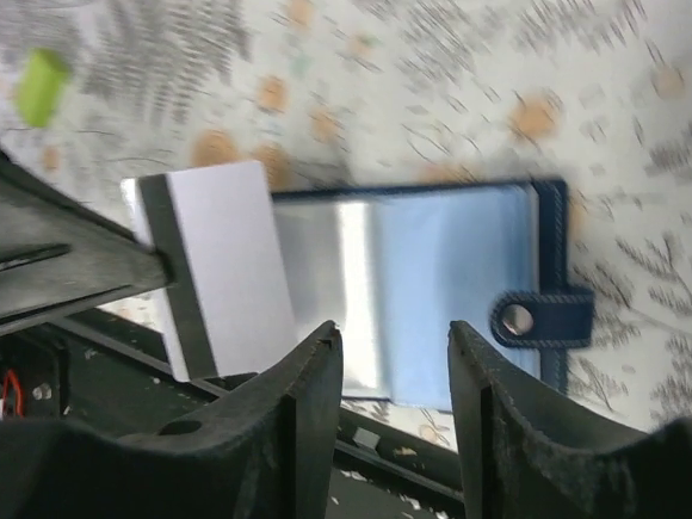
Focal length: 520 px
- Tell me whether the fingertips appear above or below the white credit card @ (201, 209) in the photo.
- below
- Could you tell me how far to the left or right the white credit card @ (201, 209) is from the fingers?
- left by 7.4 cm
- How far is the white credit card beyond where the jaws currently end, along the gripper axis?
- approx. 6.1 cm
